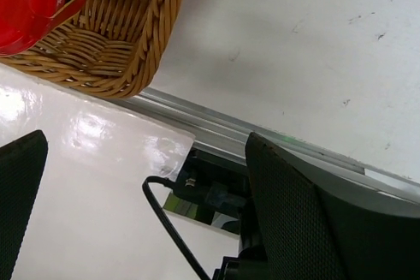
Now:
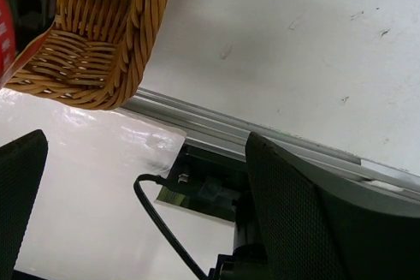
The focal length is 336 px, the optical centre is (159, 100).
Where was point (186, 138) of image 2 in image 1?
[195, 141]
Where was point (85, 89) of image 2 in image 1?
[104, 78]
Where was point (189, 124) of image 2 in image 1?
[197, 128]
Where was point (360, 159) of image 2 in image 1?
[364, 168]
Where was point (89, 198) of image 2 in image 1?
[95, 206]
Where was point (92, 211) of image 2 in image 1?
[97, 221]
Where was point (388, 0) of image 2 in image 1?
[383, 5]
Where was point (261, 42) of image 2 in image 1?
[267, 44]
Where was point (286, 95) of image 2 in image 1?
[291, 97]
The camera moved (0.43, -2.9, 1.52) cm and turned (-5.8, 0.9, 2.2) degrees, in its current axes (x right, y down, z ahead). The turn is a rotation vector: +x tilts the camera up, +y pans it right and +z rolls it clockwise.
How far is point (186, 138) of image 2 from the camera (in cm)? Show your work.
Match in image 1: (195, 141)
Lens distortion: small
With the camera's turn undone = (195, 141) rotated by (5.8, -0.9, -2.2) degrees = (190, 105)
Shift in y = 105 - 138 = -33 px
Pixels from centre = 105 - 100 = 5 px
Depth = (focal length * move down - pixels from centre * move ahead) / shift = (336 * (-2.9) - 5 * 1.52) / (-33) = (-974.4 - 7.6) / (-33) = -982 / (-33) = 29.8 cm
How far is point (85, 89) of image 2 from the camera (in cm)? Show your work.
Match in image 1: (104, 78)
Lens distortion: small
With the camera's turn undone = (104, 78) rotated by (5.8, -0.9, -2.2) degrees = (96, 46)
Shift in y = 46 - 89 = -43 px
Pixels from centre = 46 - 100 = -54 px
Depth = (focal length * move down - pixels from centre * move ahead) / shift = (336 * (-2.9) - (-54) * 1.52) / (-43) = (-974.4 - (-82.08)) / (-43) = -892.32 / (-43) = 20.8 cm
